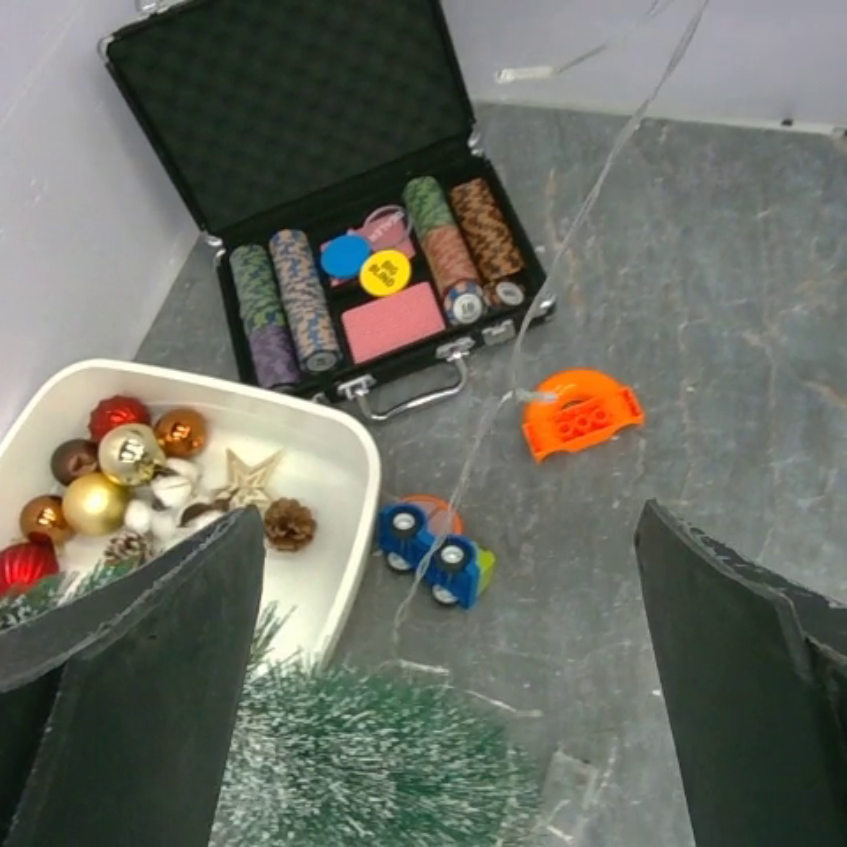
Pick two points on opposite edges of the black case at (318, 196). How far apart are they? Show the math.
True size: about 28.8 cm
Edge pixels: (211, 239), (474, 136)
Apparent size = sqrt((474 - 211)^2 + (239 - 136)^2) = 282 px
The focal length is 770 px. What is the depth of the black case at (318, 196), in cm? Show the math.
Depth = focal length * true size / apparent size = 770 * 28.8 / 282 = 78.6 cm
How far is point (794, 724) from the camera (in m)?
0.080
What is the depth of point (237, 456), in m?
0.712
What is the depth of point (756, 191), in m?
0.732
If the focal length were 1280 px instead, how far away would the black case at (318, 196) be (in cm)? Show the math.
Depth = focal length * true size / apparent size = 1280 * 28.8 / 282 = 130.7 cm
